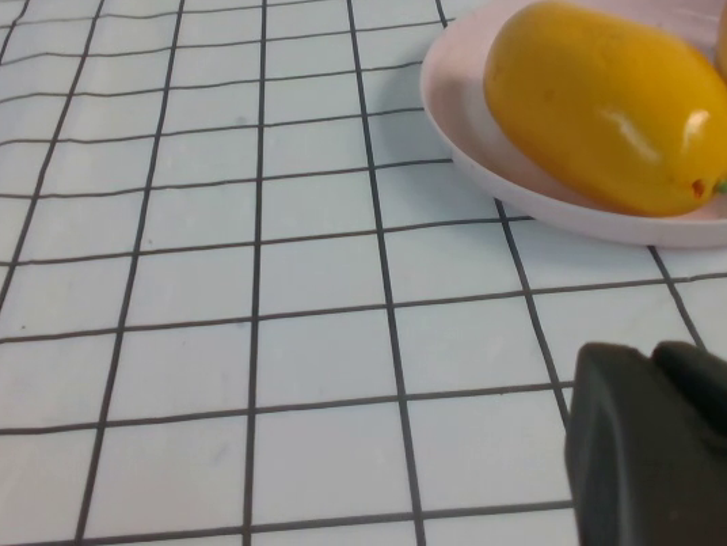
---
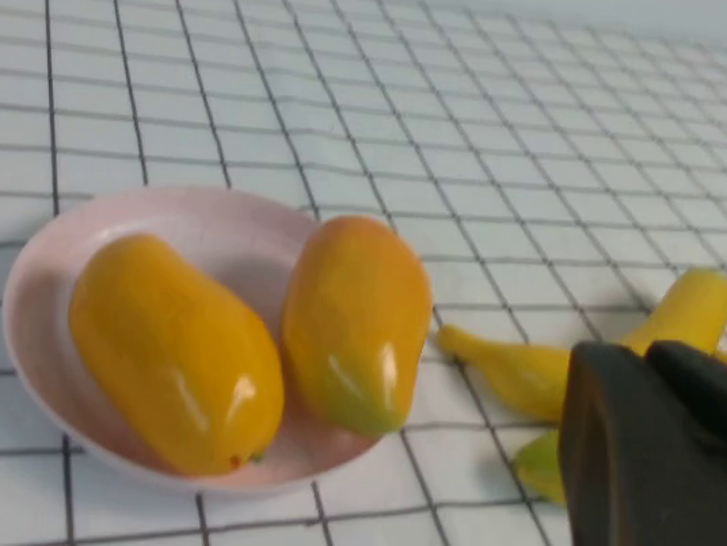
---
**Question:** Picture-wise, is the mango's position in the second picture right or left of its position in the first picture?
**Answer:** left

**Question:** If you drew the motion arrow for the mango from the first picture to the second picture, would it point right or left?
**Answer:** left

